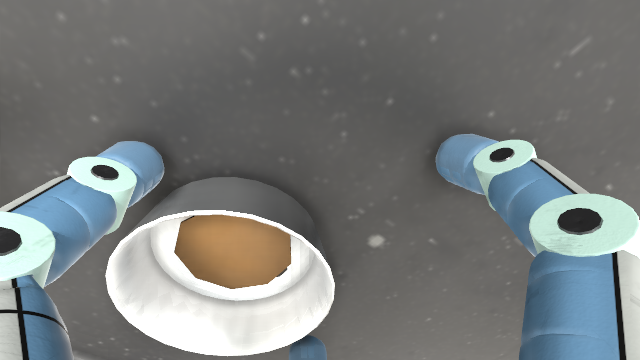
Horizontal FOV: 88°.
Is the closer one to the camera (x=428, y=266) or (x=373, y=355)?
(x=428, y=266)

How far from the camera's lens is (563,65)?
0.392 feet

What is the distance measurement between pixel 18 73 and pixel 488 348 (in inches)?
11.20

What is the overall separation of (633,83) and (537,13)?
2.05 inches

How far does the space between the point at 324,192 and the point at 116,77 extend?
8.8cm

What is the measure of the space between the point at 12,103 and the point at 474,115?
167 mm

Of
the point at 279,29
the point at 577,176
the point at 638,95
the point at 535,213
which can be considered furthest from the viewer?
the point at 577,176

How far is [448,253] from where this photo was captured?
0.170 m

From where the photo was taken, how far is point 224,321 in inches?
6.66

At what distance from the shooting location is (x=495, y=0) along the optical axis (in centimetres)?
10.6

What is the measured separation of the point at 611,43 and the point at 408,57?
7.2 cm

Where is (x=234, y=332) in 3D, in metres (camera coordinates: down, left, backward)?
(0.076, 0.043, -0.166)

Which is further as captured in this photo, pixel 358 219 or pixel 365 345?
pixel 365 345

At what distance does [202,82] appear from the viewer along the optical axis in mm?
115

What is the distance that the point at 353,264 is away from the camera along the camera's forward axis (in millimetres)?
171

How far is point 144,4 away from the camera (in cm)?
10.1

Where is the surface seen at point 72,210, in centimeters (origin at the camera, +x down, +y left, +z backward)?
(0.7, 5.6, -7.5)

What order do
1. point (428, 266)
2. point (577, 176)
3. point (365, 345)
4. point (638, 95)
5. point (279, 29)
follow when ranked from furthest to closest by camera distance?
point (365, 345)
point (428, 266)
point (577, 176)
point (638, 95)
point (279, 29)

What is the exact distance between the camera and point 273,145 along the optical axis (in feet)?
0.428

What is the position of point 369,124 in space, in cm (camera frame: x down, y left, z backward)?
(-2.1, -1.9, -12.8)

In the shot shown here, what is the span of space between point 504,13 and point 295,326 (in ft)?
0.500

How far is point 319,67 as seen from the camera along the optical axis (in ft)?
0.377

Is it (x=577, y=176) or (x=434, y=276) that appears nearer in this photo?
(x=577, y=176)
